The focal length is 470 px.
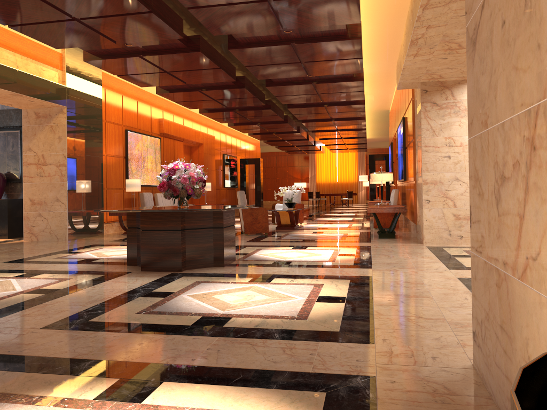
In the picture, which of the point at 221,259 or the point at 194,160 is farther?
the point at 194,160

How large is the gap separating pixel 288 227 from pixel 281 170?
22.1 meters

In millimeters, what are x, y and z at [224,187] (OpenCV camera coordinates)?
(-2102, 44, 20141)

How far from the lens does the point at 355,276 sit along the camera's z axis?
200 inches

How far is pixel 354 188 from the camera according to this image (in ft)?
106

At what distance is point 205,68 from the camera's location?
29.2ft

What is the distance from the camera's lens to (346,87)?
10844mm

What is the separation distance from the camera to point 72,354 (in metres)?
2.77

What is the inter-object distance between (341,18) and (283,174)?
27.0 m

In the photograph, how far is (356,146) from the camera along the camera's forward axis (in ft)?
82.6

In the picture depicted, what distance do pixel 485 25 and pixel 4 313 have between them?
12.8ft

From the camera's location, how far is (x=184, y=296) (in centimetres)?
426

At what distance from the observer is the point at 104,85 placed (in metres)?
11.2

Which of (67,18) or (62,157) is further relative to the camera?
(62,157)

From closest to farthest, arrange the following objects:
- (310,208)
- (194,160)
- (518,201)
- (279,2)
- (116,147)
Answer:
(518,201) → (279,2) → (116,147) → (194,160) → (310,208)

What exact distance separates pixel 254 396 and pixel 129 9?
533 centimetres

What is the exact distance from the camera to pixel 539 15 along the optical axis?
4.76 ft

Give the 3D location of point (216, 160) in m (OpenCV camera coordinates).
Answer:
(-2.33, -1.02, 19.22)

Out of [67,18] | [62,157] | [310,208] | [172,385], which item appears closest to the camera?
[172,385]

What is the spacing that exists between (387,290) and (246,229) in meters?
5.92

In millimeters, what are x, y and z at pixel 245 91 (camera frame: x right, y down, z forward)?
(-651, -2209, 10995)

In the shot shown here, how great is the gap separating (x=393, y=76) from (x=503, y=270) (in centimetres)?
1247

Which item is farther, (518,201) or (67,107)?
(67,107)
